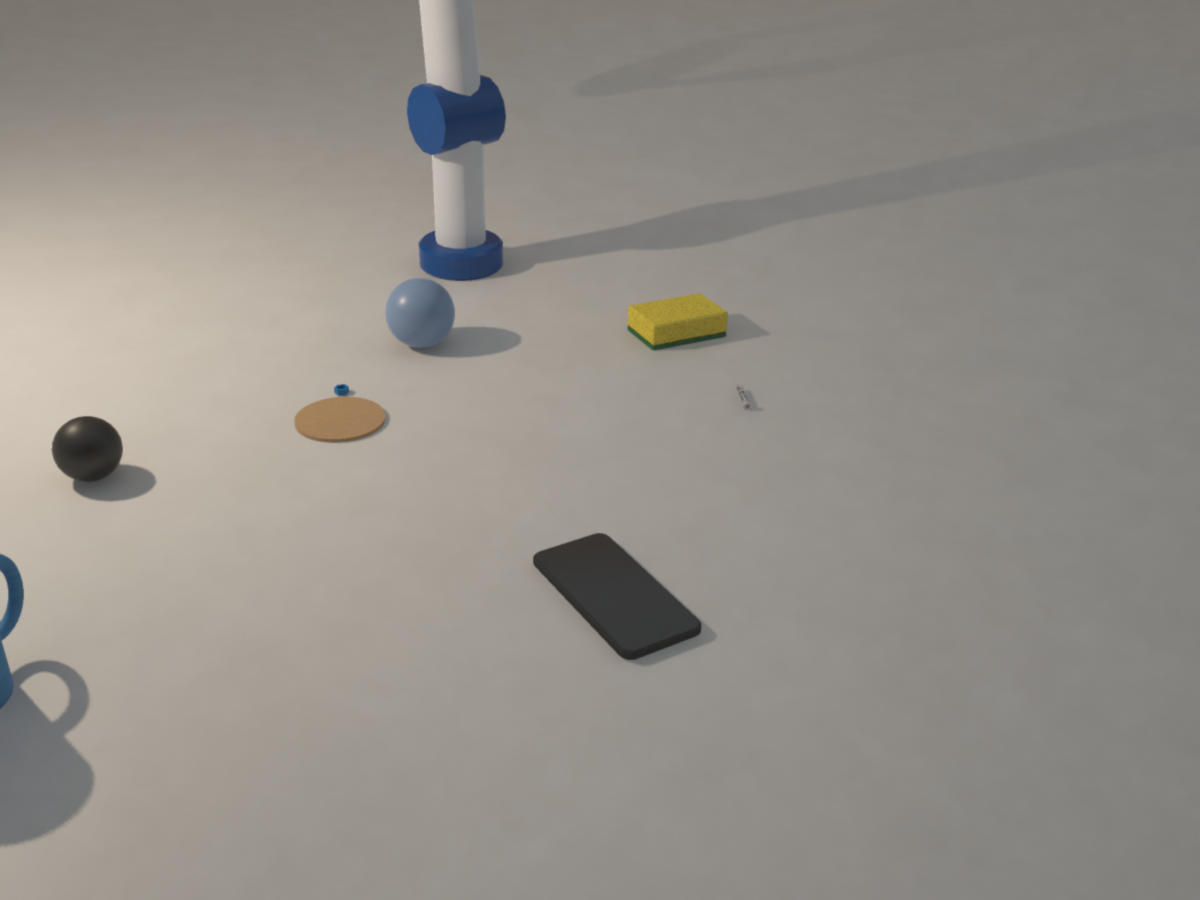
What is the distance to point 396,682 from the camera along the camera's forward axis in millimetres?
822

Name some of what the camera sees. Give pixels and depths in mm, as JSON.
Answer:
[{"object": "coaster", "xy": [339, 419], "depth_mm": 1138}, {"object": "ball", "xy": [87, 448], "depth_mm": 1005}]

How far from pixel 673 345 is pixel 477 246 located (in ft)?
1.02

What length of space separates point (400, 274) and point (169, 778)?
2.772ft

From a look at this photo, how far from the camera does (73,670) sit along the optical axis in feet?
2.71

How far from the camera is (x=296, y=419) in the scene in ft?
3.73

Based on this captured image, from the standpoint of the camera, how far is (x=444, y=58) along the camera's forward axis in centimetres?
135.0

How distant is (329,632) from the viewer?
86.7 centimetres

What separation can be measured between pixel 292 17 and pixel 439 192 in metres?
1.74

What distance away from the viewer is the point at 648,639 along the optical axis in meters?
0.86

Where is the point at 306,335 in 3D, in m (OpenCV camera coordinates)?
(-0.322, -0.126, 1.311)

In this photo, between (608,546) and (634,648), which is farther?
(608,546)

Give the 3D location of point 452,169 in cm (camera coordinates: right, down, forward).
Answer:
(-17.4, -33.1, 140.9)

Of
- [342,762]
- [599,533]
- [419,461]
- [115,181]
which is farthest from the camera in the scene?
[115,181]

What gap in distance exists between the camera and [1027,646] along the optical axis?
2.866 feet

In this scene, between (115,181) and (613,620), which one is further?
(115,181)

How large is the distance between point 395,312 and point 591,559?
437 mm

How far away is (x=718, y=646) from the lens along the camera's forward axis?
865 millimetres
